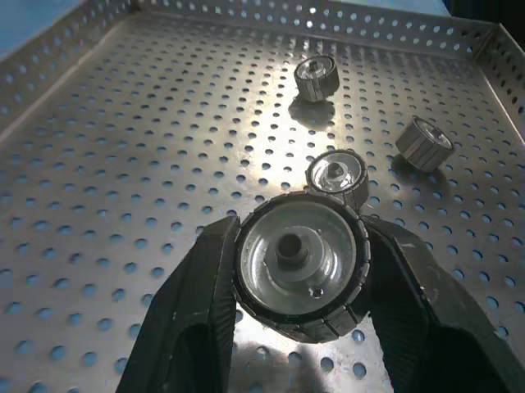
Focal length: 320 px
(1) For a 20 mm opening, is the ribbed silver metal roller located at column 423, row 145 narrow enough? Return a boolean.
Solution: false
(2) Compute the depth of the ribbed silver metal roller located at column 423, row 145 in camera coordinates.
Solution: Depth: 21.6 cm.
